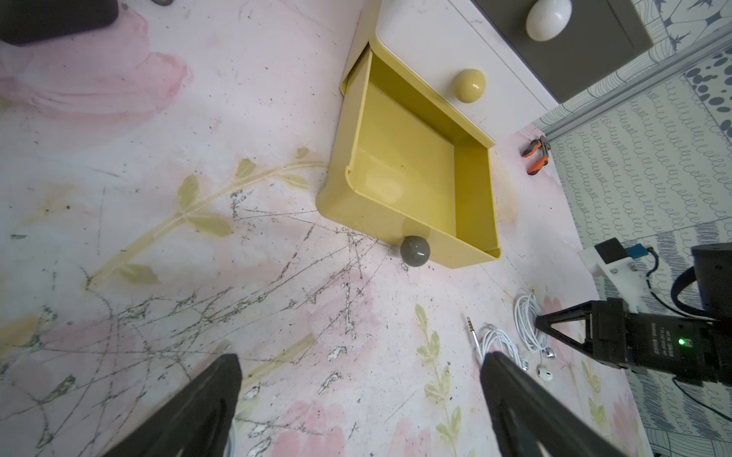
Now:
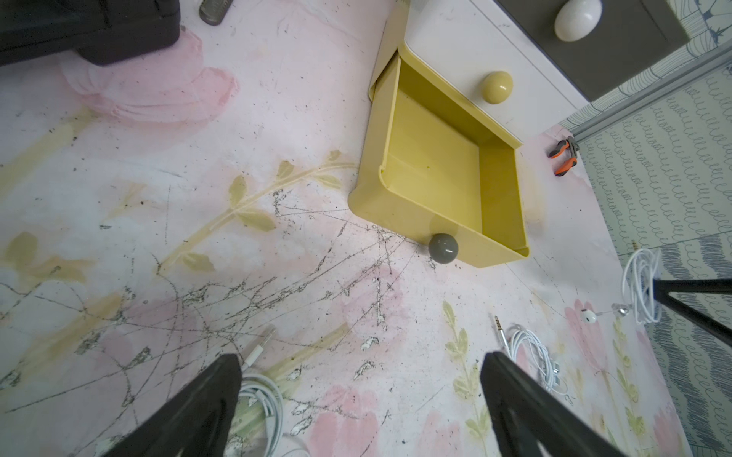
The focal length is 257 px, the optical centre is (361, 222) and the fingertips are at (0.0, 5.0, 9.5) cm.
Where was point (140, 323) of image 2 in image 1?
[62, 348]
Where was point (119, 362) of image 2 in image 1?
[34, 395]
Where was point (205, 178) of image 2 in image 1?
[149, 178]
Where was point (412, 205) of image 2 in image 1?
[382, 208]
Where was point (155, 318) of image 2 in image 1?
[82, 341]
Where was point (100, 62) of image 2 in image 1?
[15, 40]
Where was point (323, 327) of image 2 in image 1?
[285, 339]
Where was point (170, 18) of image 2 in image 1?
out of view
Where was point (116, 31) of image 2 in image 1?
[36, 4]
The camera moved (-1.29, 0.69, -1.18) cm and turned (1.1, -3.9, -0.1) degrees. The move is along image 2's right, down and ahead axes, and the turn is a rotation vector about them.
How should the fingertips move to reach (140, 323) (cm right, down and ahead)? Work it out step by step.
Match in image 1: (62, 348)
Lens distortion: small
With the camera's turn undone = (62, 348) rotated by (-1.1, 3.9, 0.1) degrees = (98, 344)
Shift in x = 98 - 140 = -42 px
Pixels from centre = 98 - 361 = -263 px
Depth = (focal length * move right - pixels from centre * move ahead) / shift = (257 * (-1.29) - (-263) * (-1.18)) / (-42) = (-331.53 - 310.34) / (-42) = -641.87 / (-42) = 15.3 cm
Right of the camera ~ -13.2 cm
Down from the camera ~ 5.6 cm
Offset = (right, down, depth) - fingertips = (-13.2, 5.6, 15.3) - (0.0, 5.0, 9.5) = (-13.2, 0.6, 5.8) cm
Between the fingers? no
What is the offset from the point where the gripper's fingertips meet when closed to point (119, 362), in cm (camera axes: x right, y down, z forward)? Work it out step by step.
Match in image 1: (34, 395)
Lens distortion: small
With the camera's turn undone = (34, 395) rotated by (-1.1, 3.9, 0.1) degrees = (72, 388)
Shift in x = 72 - 119 = -47 px
Pixels from centre = 72 - 361 = -289 px
Depth = (focal length * move right - pixels from centre * move ahead) / shift = (257 * (-1.29) - (-289) * (-1.18)) / (-47) = (-331.53 - 341.02) / (-47) = -672.55 / (-47) = 14.3 cm
Right of the camera ~ -13.5 cm
Down from the camera ~ 7.3 cm
Offset = (right, down, depth) - fingertips = (-13.5, 7.3, 14.3) - (0.0, 5.0, 9.5) = (-13.5, 2.3, 4.8) cm
Between the fingers? no
